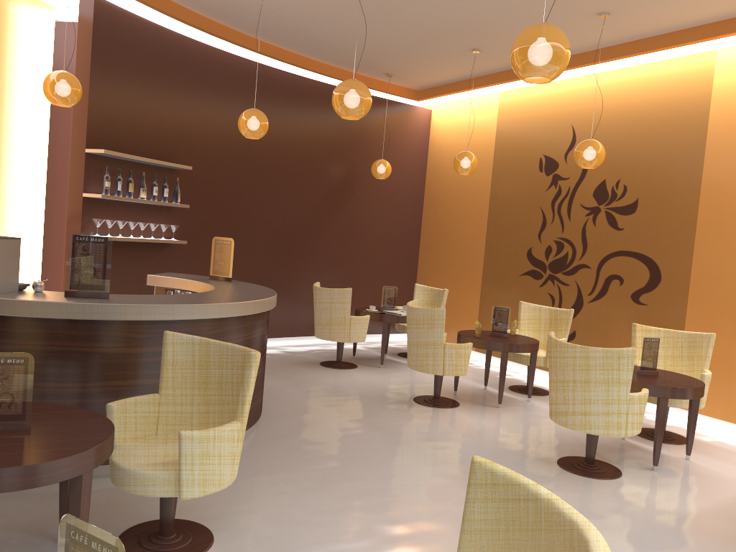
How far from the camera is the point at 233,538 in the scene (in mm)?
3332

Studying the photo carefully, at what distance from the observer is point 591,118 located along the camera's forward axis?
7.86 meters

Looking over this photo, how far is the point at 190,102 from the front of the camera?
762 cm

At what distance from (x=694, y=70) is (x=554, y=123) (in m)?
1.87

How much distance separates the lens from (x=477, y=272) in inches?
370

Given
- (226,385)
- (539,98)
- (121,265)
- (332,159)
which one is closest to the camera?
(226,385)

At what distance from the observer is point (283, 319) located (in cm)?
912

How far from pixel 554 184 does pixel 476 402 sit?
323 centimetres

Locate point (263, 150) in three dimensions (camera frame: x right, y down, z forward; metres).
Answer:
(-1.41, -1.69, 8.59)

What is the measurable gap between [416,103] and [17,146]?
6045 millimetres

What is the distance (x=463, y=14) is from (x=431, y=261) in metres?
4.47

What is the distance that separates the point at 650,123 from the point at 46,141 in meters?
6.69

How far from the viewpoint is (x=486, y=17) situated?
6.60 metres

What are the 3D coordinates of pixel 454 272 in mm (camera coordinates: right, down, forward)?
(1335, -61, 9824)

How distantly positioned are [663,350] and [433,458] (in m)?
2.88

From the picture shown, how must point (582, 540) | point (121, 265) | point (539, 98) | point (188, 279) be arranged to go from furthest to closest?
point (539, 98)
point (121, 265)
point (188, 279)
point (582, 540)

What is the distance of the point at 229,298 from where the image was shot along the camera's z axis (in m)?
4.64

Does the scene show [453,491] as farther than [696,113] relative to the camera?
No

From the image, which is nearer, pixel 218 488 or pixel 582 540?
pixel 582 540

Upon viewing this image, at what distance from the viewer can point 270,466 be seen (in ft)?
14.4

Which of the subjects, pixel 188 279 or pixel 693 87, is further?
pixel 693 87

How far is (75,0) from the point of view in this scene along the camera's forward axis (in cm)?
679

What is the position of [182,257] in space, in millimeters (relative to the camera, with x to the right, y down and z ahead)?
(-2256, -223, 7770)
